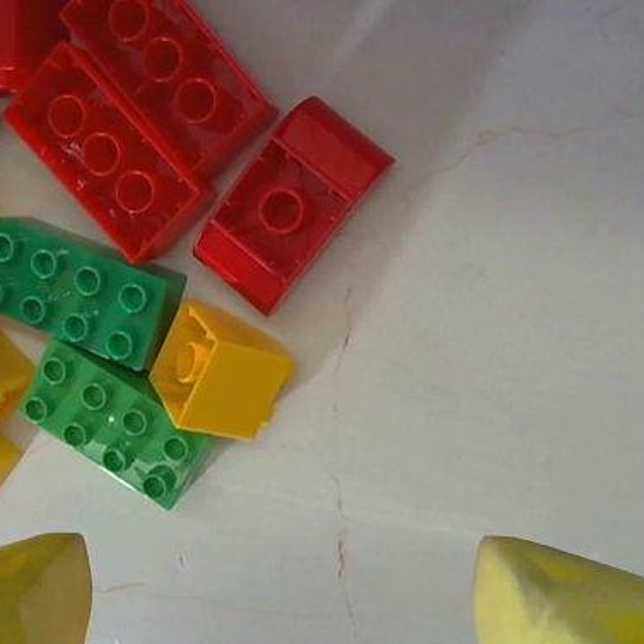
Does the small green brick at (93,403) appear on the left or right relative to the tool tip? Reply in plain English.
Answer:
To grasp the small green brick at (93,403), the jaws have to slide left.
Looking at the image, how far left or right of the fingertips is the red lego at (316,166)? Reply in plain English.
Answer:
Relative to the jaws, the side-to-side position of the red lego at (316,166) is 0.4 in to the right.
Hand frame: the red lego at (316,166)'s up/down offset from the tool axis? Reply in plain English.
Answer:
The gripper's vertical error to the red lego at (316,166), expressed in its own frame, is 1.1 in up.
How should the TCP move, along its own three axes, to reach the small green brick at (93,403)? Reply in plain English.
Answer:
In the end effector's own frame, reaching the small green brick at (93,403) takes a move of 2.5 in to the left, 2.0 in down and 4.6 in forward.
